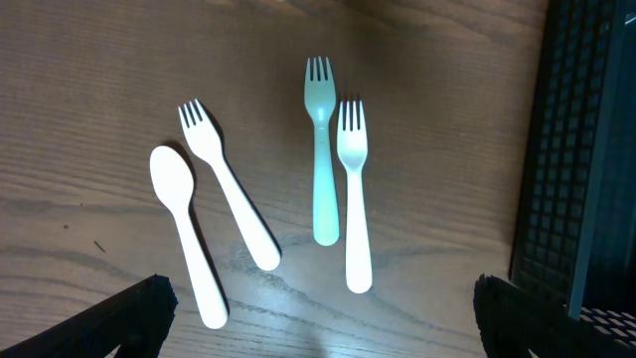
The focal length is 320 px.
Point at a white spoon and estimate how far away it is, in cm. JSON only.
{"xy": [171, 174], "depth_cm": 27.1}
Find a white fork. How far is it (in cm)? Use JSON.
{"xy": [352, 125], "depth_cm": 27.4}
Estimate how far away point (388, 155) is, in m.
0.279
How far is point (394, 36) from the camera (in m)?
0.277
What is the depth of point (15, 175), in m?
0.276
